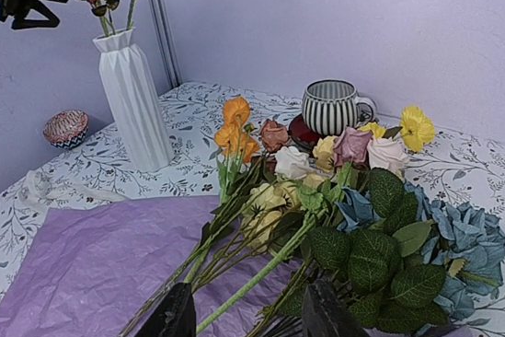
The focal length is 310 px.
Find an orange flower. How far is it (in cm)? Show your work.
Pixel: (235, 110)
Opposite edges: (223, 111), (250, 111)
Apparent span = 250 - 223 = 27 px
Actual span ≈ 5.0 cm
Distance from the camera = focal length · actual span / apparent span = 310 · 5.0 / 27 = 57.4 cm
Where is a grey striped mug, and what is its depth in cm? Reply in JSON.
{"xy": [333, 108], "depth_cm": 47.6}
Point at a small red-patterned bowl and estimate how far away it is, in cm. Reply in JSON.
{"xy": [65, 129], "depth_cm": 65.1}
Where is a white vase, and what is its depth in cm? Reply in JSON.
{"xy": [125, 71], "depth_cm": 43.7}
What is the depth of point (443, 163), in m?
0.419
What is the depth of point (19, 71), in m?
0.576
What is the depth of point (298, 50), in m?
0.626
